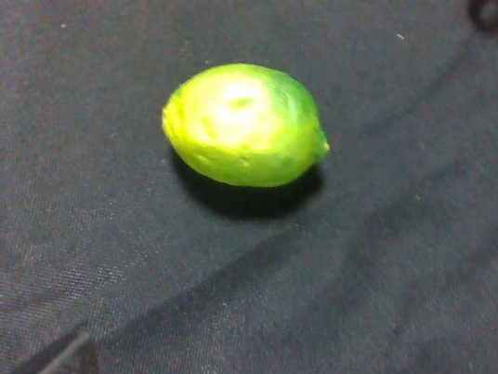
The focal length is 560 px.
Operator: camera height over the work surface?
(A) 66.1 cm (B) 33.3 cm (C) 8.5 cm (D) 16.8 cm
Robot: (B)
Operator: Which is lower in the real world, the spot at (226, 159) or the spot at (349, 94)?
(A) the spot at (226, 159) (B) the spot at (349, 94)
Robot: (B)
